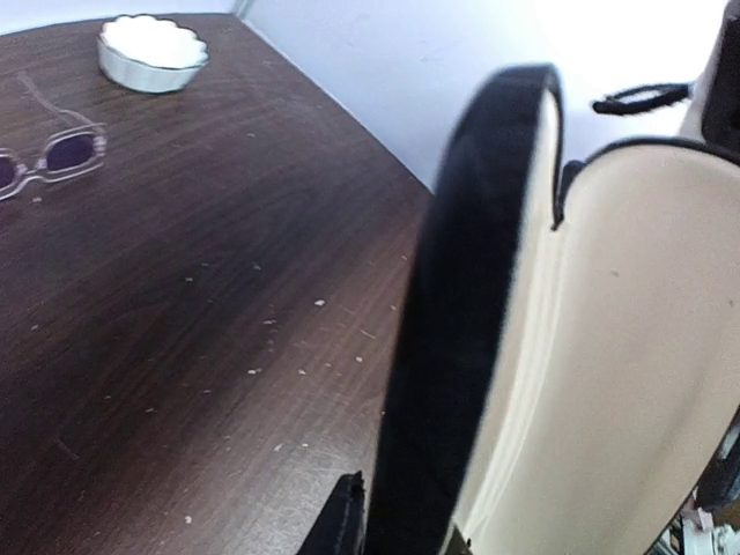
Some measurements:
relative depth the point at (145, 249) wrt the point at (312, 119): -27.0 cm
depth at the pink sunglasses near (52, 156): 22.3 cm
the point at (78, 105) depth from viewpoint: 28.6 cm
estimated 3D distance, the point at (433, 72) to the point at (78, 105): 54.3 cm
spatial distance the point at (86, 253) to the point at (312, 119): 40.1 cm
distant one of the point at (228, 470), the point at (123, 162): The point at (123, 162)
